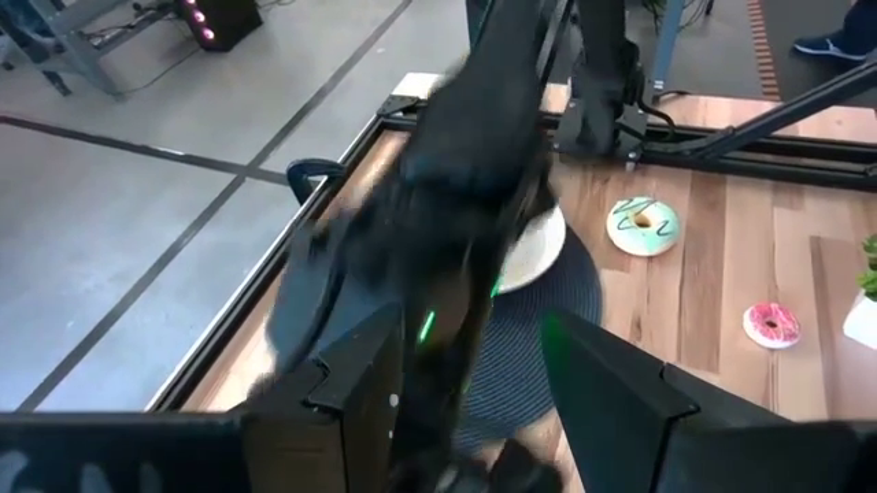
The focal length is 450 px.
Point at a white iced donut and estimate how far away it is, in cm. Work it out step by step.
Pixel: (640, 221)
Opposite edges: (606, 226), (678, 226)
Size in the image = 678 - 606 = 72 px
Actual size: about 8.4 cm
Depth = focal length * actual size / size in the image = 450 * 8.4 / 72 = 52.5 cm
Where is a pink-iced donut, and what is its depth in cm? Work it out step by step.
Pixel: (772, 327)
Opposite edges: (771, 303), (771, 348)
Size in the image = 348 - 303 = 45 px
Actual size: about 4.9 cm
Depth = focal length * actual size / size in the image = 450 * 4.9 / 45 = 49.0 cm
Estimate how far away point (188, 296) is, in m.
1.710
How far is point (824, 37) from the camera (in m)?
2.251
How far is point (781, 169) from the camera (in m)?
0.593
